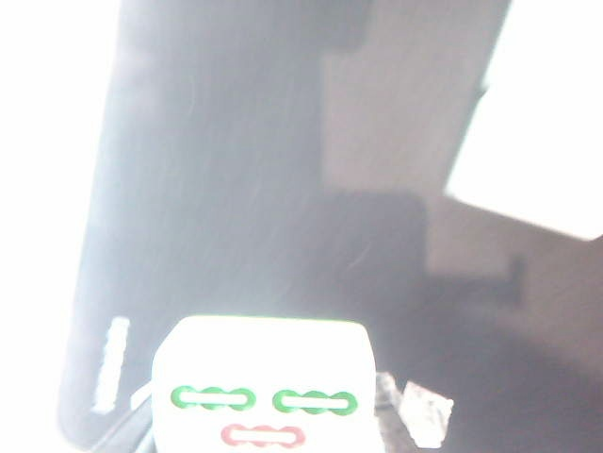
Estimate depth: the spot at pixel <264, 200>. [cm] A rough figure will do. Digits only.
15
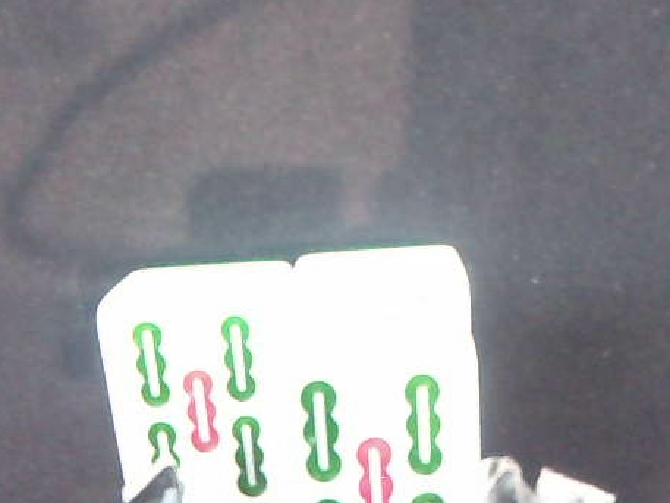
Estimate depth: the spot at pixel <623, 232>. [cm] A rough figure will do. Digits only.
14
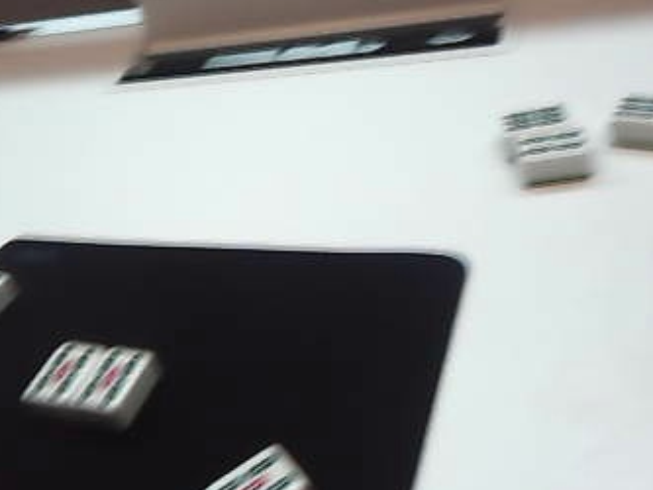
Estimate depth: the spot at pixel <342, 481>. [cm] A rough figure will do. Digits only.
45
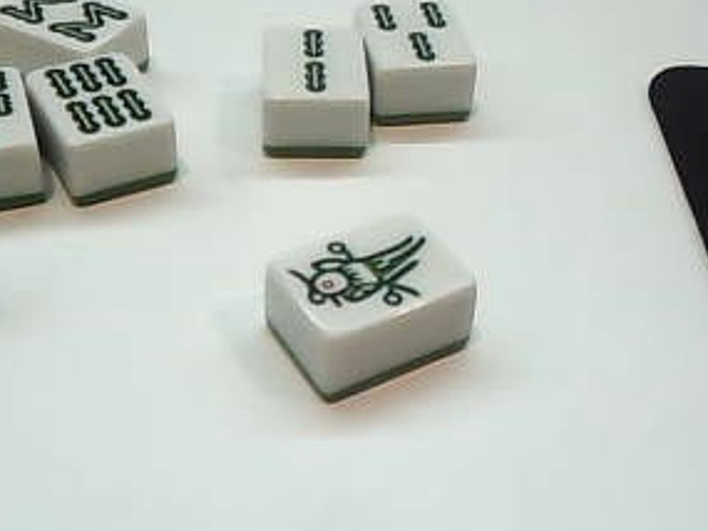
Estimate depth: the spot at pixel <195, 415>. [cm] A rough figure will do. Digits only.
26
